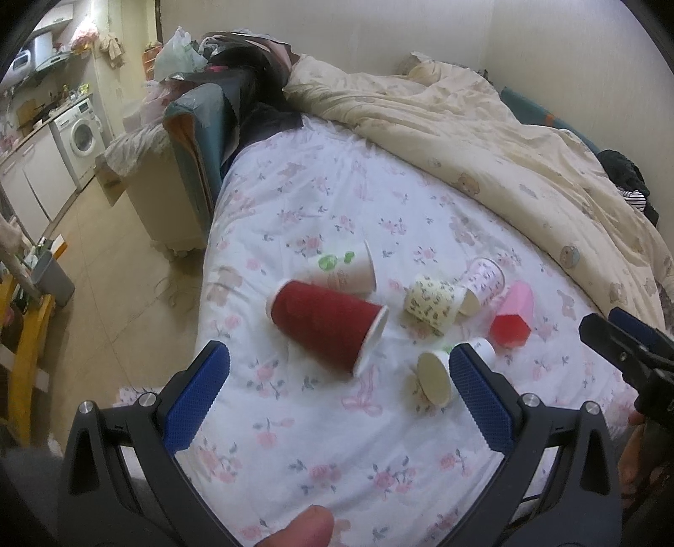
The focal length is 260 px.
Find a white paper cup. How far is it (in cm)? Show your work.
Pixel: (434, 301)
Edge pixels: (423, 320), (443, 280)
Span in pixels = sqrt((443 - 423)^2 + (320 - 280)^2) = 45 px
True span: about 5.7 cm
Depth = focal length * true span / span in pixels = 260 * 5.7 / 45 = 32.9 cm
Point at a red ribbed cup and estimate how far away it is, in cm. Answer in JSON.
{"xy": [335, 325], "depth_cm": 25.3}
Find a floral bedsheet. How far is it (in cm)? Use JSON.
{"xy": [291, 434], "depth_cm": 22.9}
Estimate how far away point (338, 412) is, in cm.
25.4
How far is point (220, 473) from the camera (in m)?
0.177
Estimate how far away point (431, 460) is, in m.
0.221
